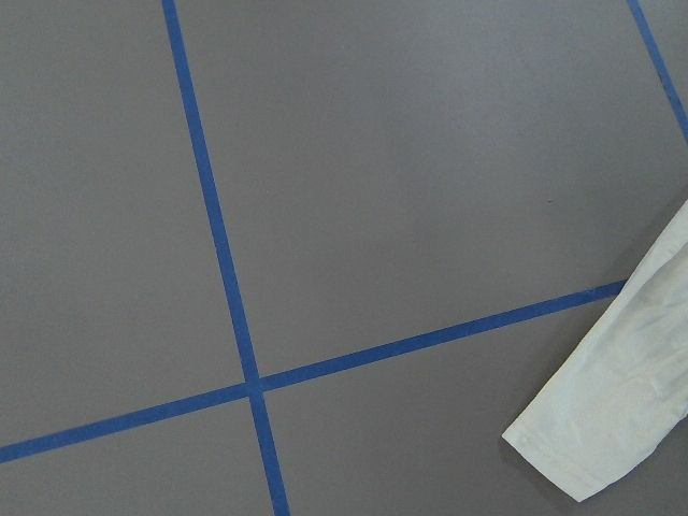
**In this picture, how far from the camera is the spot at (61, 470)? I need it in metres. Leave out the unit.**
0.32

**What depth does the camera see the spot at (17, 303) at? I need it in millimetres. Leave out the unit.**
343

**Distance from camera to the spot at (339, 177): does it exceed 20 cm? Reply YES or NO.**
YES

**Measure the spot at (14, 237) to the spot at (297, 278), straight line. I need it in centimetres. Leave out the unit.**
20

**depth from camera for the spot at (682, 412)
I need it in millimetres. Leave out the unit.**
365

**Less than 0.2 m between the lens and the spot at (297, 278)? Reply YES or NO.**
NO

